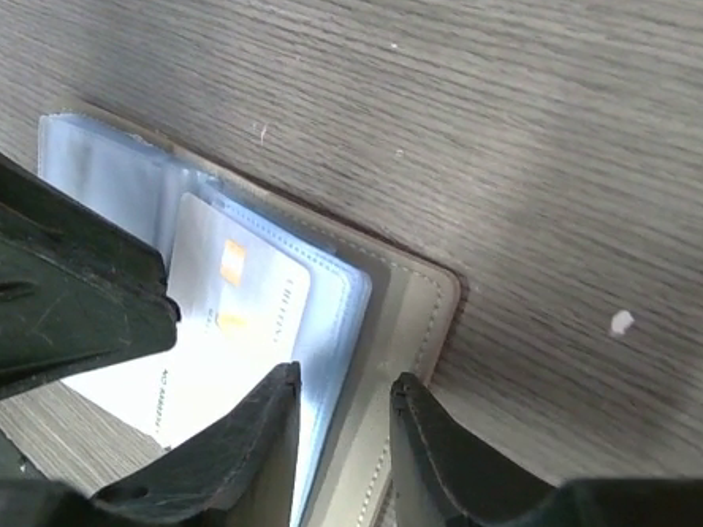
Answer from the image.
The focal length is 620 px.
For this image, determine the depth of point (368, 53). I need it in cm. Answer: 14.6 centimeters
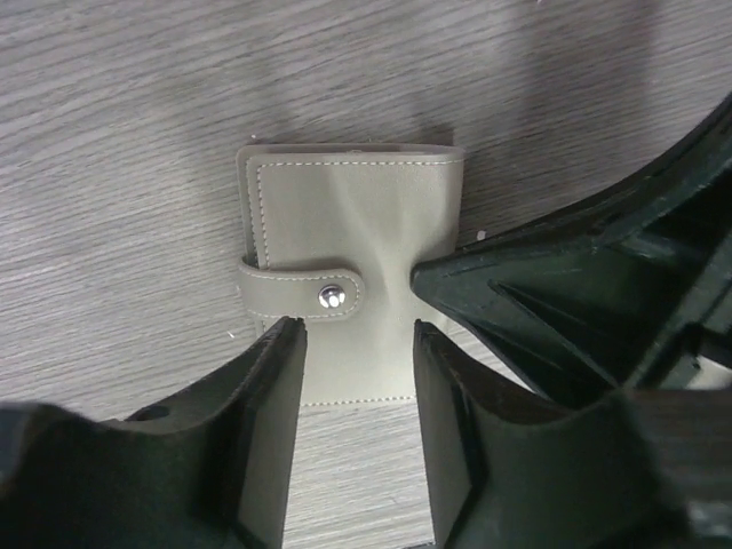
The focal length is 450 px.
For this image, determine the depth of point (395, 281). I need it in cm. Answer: 17.3 centimeters
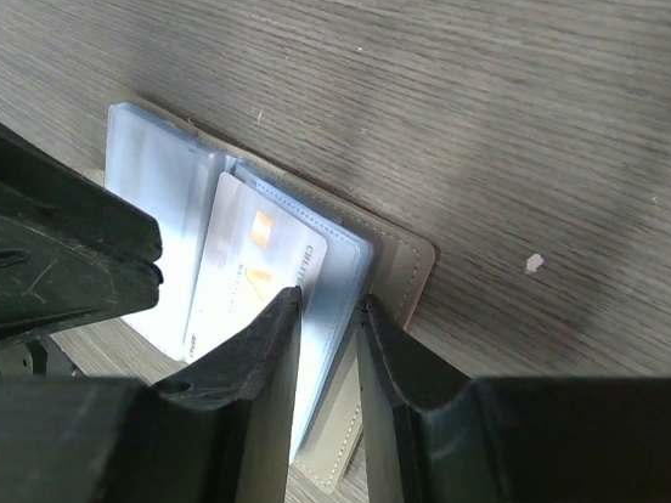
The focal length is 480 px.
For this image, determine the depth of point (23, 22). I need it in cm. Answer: 24.8 centimeters
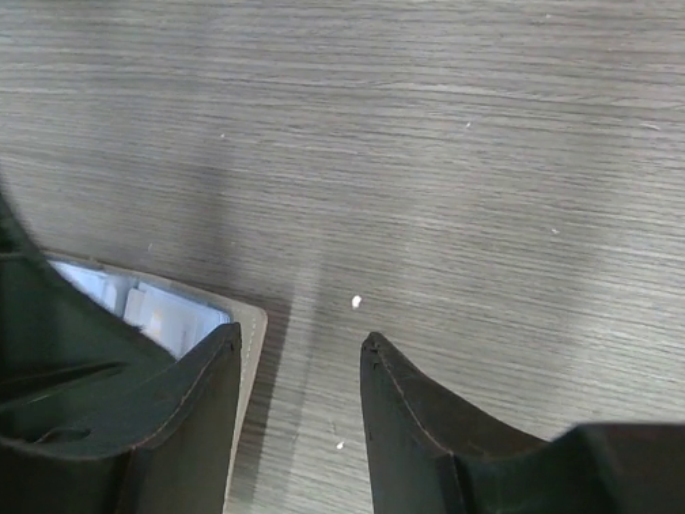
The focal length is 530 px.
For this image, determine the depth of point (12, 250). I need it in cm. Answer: 12.6 centimeters
